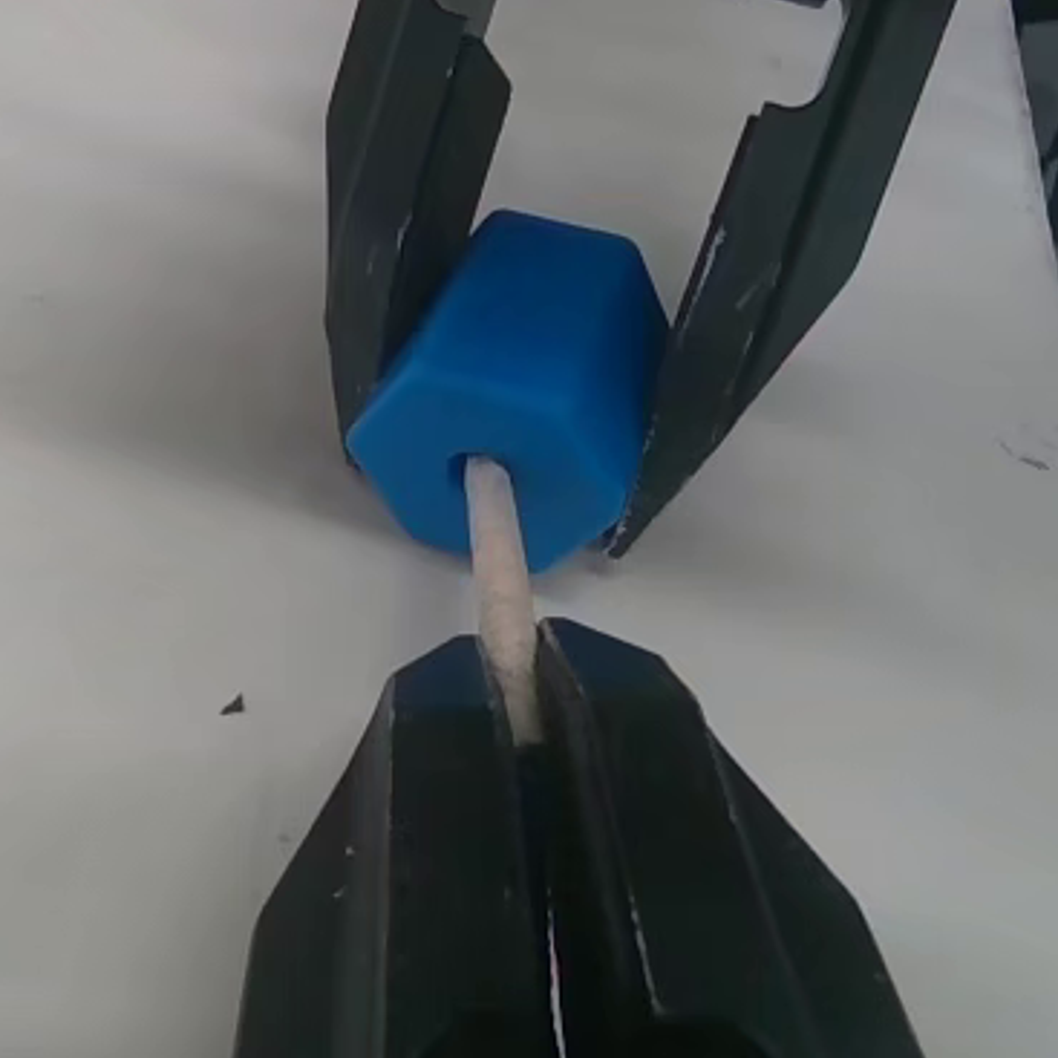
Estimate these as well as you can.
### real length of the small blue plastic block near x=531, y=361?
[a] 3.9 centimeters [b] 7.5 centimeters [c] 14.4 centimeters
[a] 3.9 centimeters

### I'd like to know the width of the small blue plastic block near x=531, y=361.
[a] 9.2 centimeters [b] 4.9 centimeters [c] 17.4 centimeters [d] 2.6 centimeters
[d] 2.6 centimeters

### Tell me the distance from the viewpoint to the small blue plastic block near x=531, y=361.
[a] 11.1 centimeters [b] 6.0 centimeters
[a] 11.1 centimeters

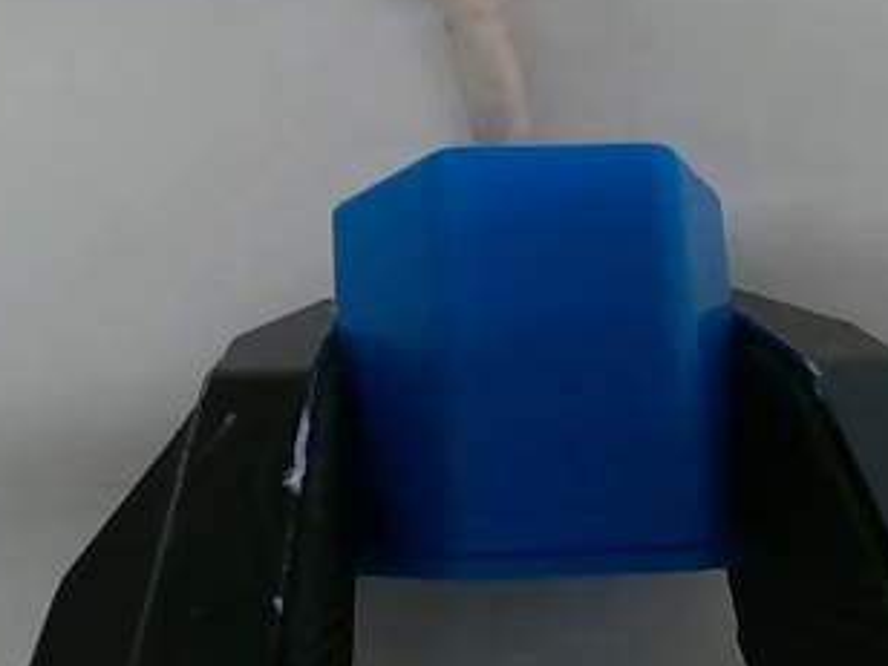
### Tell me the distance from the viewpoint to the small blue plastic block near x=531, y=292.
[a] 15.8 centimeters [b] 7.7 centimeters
[b] 7.7 centimeters

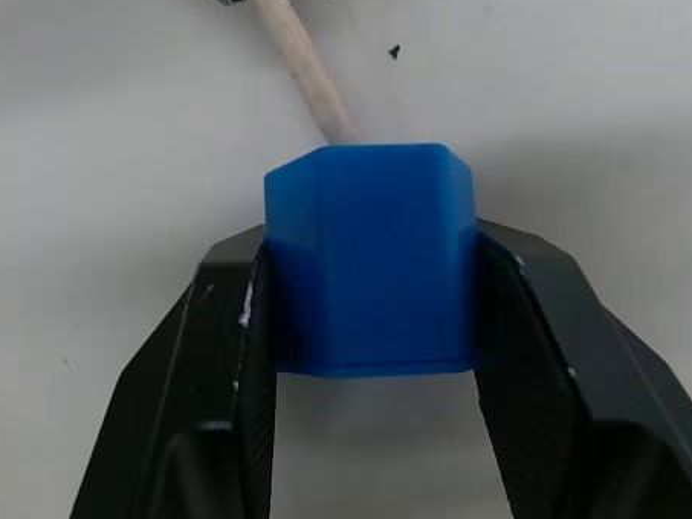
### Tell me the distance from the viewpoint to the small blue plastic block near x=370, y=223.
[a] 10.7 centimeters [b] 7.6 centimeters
[b] 7.6 centimeters

